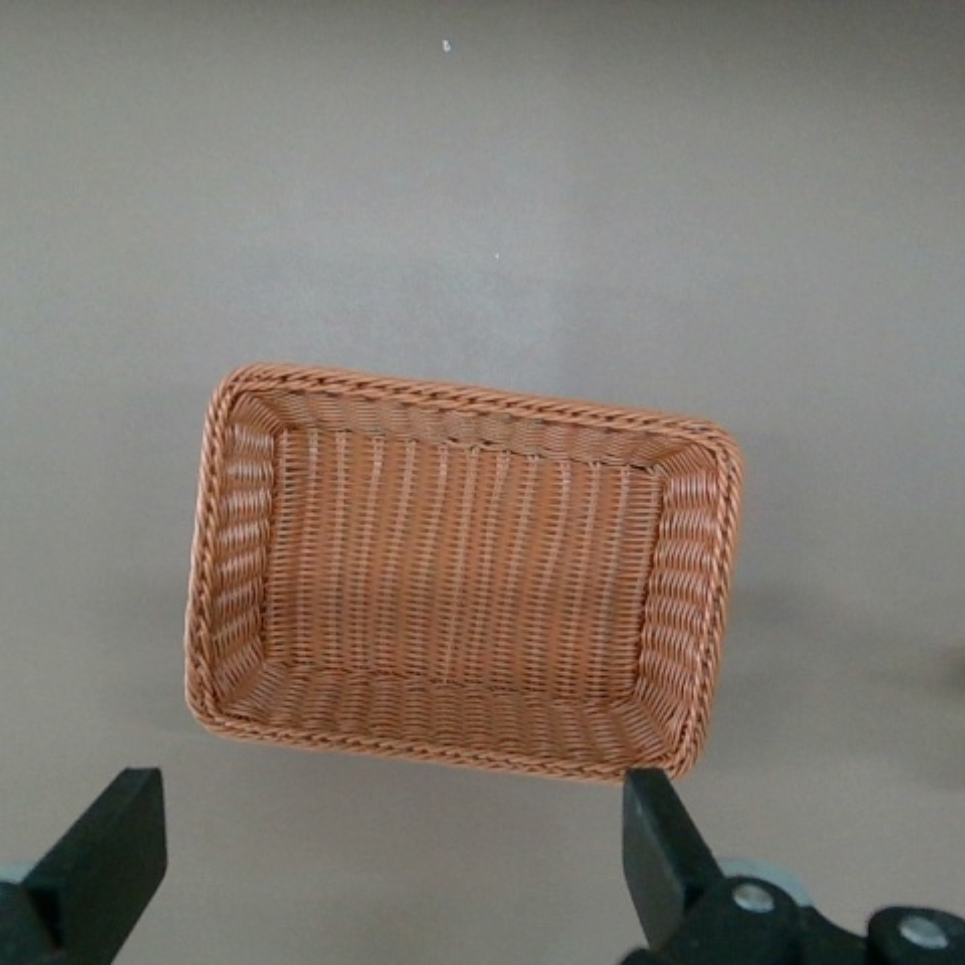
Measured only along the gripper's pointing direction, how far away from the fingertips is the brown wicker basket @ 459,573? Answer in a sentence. Only counting the approach direction, the brown wicker basket @ 459,573 is forward of the fingertip plane by 0.392 metres.
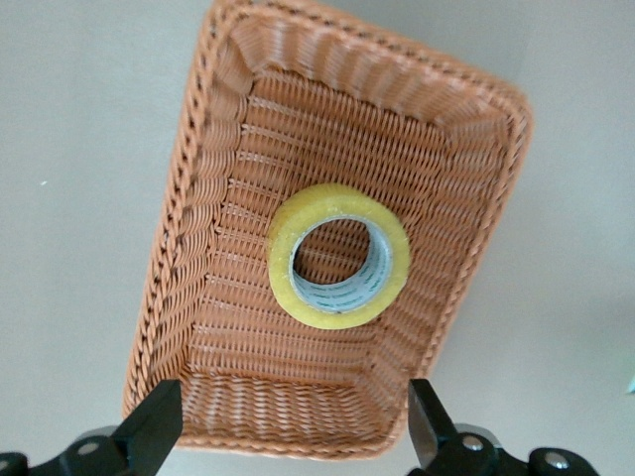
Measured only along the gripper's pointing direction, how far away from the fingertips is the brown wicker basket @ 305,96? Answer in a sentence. Only counting the approach direction, the brown wicker basket @ 305,96 is forward of the fingertip plane by 0.154 metres.
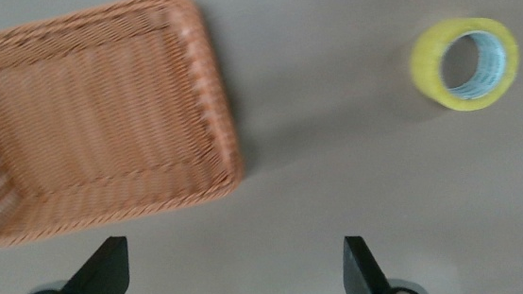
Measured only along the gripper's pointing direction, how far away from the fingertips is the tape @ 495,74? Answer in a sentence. Only counting the approach direction, the tape @ 495,74 is forward of the fingertip plane by 0.280 metres.
